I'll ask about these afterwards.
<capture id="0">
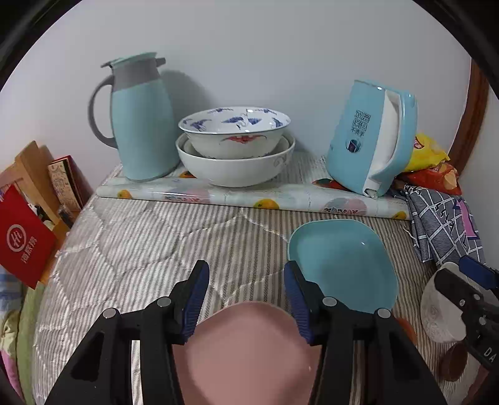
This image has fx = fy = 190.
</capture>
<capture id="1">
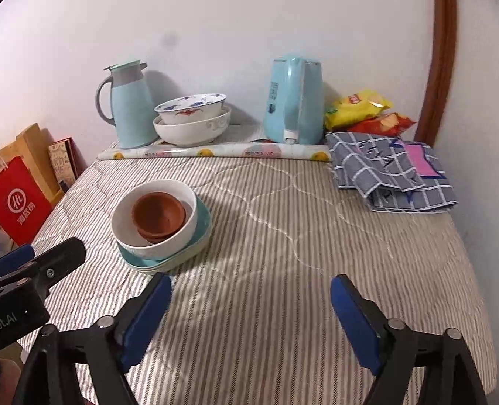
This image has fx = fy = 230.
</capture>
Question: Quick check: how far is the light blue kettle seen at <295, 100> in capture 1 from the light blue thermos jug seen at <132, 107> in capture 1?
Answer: The distance from the light blue kettle seen at <295, 100> in capture 1 to the light blue thermos jug seen at <132, 107> in capture 1 is 40.5 centimetres.

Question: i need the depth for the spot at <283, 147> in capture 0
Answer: The camera sees the spot at <283, 147> in capture 0 at a depth of 29.0 centimetres.

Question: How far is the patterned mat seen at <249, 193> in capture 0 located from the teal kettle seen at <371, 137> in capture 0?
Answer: The Euclidean distance from the patterned mat seen at <249, 193> in capture 0 to the teal kettle seen at <371, 137> in capture 0 measures 21.6 centimetres.

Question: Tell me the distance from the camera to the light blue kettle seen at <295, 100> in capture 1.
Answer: Seen from the camera, the light blue kettle seen at <295, 100> in capture 1 lies at a depth of 38.6 centimetres.

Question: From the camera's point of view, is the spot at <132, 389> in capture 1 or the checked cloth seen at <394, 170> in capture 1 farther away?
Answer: Between the checked cloth seen at <394, 170> in capture 1 and the spot at <132, 389> in capture 1, the one lying at greater depth is the checked cloth seen at <394, 170> in capture 1.

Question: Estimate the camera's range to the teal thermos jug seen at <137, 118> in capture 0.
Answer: The z-distance from the camera to the teal thermos jug seen at <137, 118> in capture 0 is 25.0 centimetres.

